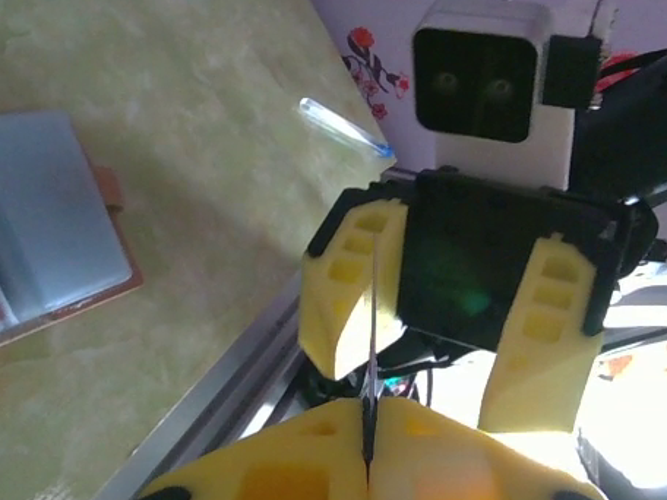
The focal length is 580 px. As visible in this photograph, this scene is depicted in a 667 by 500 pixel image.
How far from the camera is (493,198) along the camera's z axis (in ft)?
0.660

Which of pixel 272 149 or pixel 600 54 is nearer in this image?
pixel 600 54

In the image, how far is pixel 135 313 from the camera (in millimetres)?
322

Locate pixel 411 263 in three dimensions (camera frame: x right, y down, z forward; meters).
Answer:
(0.029, 0.005, 0.215)

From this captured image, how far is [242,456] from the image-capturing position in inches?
2.90

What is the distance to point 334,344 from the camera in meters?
0.164

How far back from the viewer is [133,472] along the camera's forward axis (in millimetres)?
292

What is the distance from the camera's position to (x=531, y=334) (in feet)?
0.522

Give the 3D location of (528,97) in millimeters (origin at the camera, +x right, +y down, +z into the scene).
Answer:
(63, -49, 179)

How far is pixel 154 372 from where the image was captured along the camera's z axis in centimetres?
32.0

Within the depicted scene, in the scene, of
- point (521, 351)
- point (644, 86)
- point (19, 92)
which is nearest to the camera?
point (521, 351)

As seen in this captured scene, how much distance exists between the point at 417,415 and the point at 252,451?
0.024 metres

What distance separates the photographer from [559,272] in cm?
17.7

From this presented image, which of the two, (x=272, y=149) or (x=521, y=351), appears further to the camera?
(x=272, y=149)

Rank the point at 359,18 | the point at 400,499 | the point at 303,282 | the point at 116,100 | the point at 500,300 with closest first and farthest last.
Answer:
the point at 400,499 → the point at 303,282 → the point at 500,300 → the point at 116,100 → the point at 359,18

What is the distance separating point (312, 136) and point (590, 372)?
0.438m

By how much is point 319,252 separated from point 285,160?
12.85 inches

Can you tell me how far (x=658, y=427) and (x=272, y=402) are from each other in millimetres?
646

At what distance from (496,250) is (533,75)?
0.204 ft

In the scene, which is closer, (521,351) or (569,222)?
(521,351)

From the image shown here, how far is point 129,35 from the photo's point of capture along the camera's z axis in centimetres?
39.2

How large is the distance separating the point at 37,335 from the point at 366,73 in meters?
0.552

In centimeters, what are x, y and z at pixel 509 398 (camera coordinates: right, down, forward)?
(4.6, 3.8, 14.9)
